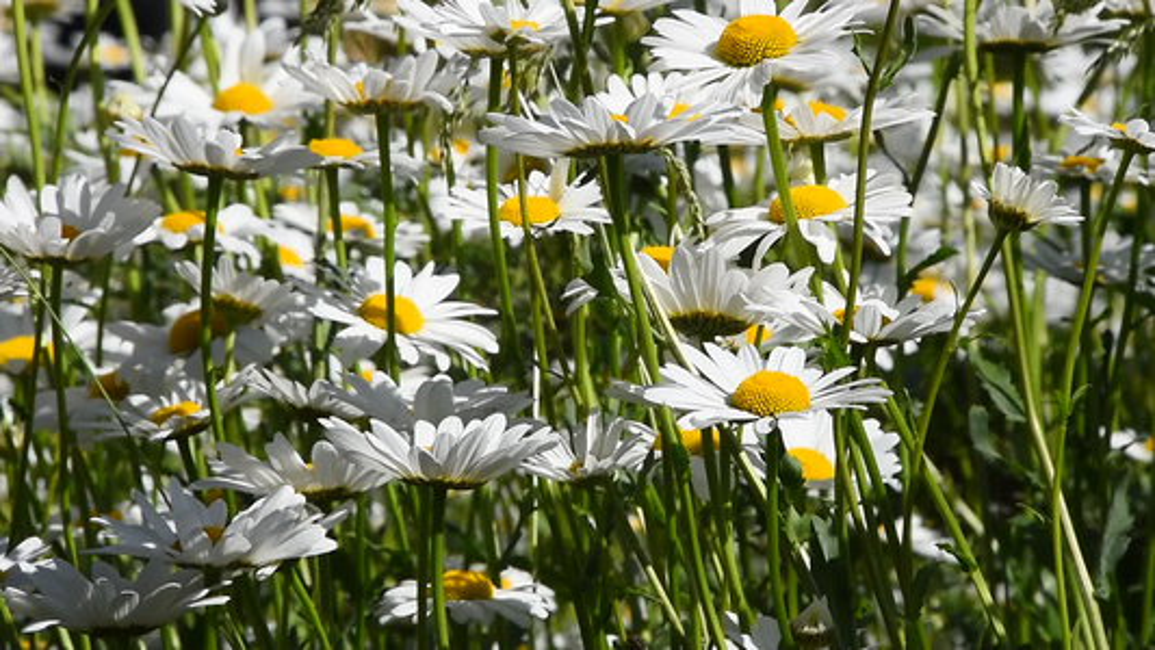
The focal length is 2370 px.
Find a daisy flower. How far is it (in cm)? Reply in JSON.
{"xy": [607, 128], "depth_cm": 49.5}
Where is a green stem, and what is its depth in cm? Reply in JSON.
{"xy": [388, 241], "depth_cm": 55.0}
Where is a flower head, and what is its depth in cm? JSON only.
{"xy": [1023, 200], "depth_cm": 49.3}
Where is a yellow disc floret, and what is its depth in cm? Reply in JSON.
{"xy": [755, 40], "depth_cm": 51.9}
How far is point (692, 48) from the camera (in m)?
0.530
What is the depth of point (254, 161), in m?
0.549
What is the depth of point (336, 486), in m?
0.525
